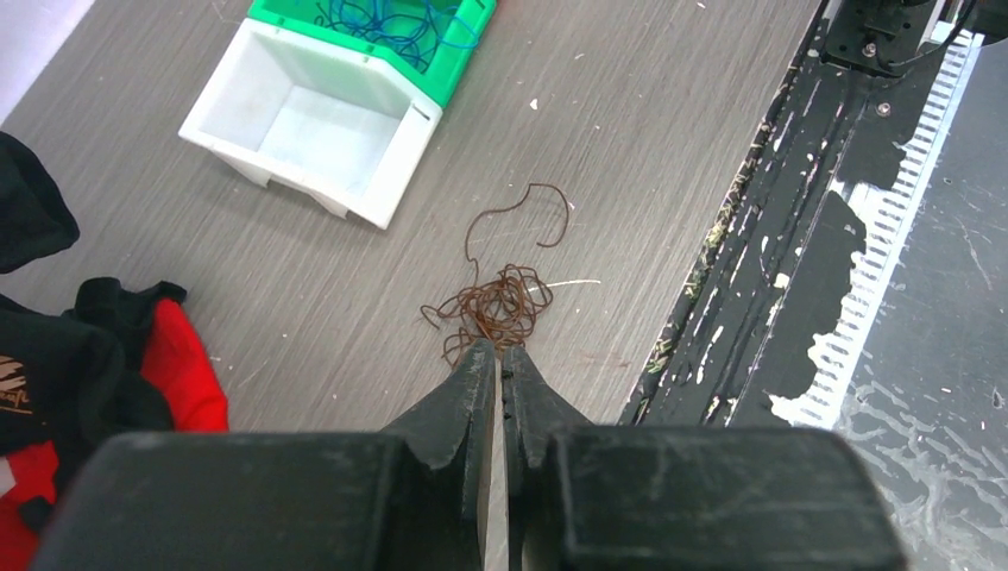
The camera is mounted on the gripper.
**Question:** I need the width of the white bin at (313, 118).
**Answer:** 12.3 cm.

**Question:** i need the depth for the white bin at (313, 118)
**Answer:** 50.0 cm.

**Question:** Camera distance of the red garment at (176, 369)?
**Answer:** 44.5 cm.

